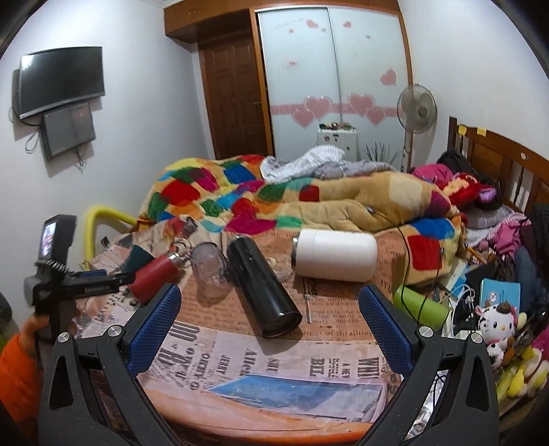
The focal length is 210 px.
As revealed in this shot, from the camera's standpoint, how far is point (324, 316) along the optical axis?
0.302 metres

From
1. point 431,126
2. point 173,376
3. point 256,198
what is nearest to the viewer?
point 173,376

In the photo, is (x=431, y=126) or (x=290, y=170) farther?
(x=431, y=126)

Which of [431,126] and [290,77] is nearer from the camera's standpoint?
[431,126]

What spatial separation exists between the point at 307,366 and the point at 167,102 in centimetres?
250.0

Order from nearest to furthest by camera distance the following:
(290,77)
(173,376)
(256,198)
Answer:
(173,376), (256,198), (290,77)

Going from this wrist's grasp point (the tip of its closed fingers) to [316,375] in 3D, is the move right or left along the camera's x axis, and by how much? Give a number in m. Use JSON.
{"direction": "right", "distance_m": 0.064}

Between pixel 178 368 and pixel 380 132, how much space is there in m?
2.318

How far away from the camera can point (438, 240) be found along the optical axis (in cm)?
48.3

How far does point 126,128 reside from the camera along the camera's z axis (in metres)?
1.331

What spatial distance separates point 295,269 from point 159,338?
28.0 cm

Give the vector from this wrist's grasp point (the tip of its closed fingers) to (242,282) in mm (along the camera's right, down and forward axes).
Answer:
(-42, 53, 201)

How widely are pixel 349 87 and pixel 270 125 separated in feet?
2.989

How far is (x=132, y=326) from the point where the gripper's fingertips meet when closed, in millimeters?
84

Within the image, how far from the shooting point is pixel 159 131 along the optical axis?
5.841 feet

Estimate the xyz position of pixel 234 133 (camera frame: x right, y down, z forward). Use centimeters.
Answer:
(-45.8, -127.7, 270.0)

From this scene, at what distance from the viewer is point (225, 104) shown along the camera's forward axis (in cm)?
248.6

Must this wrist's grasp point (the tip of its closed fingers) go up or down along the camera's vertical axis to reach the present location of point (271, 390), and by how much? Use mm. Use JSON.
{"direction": "down", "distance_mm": 177}

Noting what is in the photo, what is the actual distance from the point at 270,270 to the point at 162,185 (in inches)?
30.26

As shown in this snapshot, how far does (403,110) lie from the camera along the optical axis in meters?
1.221

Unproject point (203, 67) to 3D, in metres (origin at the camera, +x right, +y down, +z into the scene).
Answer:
(-0.881, -2.181, 2.191)

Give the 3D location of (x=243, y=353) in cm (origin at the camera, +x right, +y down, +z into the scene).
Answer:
(-3.5, 18.5, 26.9)

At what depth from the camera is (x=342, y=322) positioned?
288mm

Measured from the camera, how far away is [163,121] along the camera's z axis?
1822 millimetres

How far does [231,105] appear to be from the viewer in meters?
2.482

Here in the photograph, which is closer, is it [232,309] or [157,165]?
[232,309]

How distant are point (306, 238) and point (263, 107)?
197.0 cm
